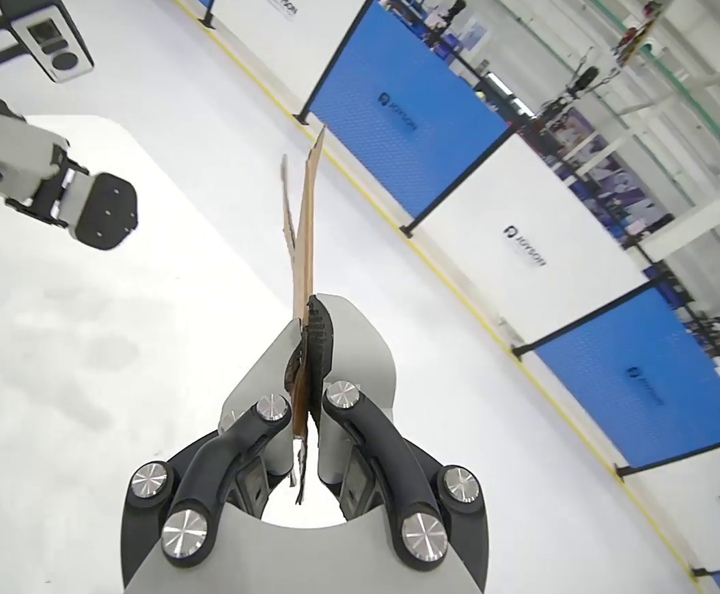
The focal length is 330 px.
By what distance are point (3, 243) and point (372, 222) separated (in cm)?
249.1

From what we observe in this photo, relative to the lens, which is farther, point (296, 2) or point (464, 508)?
point (296, 2)

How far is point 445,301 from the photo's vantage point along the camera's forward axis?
2761 mm

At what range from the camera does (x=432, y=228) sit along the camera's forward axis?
308.4cm

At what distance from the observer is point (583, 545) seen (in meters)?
2.122

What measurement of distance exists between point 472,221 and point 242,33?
2.667 metres

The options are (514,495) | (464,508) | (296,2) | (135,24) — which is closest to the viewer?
(464,508)

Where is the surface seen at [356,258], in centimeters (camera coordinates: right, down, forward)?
(-5.4, -24.1, 225.4)

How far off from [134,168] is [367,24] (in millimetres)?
2816

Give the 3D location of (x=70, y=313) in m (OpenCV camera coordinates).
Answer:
(-0.353, 0.020, 0.357)

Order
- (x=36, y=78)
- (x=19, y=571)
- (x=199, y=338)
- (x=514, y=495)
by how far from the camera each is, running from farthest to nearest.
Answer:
(x=514, y=495)
(x=36, y=78)
(x=199, y=338)
(x=19, y=571)

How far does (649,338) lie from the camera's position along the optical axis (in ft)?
8.822

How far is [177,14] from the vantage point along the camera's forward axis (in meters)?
2.701

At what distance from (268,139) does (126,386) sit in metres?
2.431

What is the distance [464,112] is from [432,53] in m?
0.491

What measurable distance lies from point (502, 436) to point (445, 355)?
2.091 feet

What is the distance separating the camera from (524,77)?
4.858 meters

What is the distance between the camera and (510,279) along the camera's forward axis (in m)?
2.984

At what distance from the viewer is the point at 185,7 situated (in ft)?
9.573

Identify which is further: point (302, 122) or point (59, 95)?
point (302, 122)

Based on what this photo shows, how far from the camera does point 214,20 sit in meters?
2.975

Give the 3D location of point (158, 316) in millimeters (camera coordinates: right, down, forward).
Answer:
(-284, 29, 428)

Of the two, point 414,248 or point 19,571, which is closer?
point 19,571
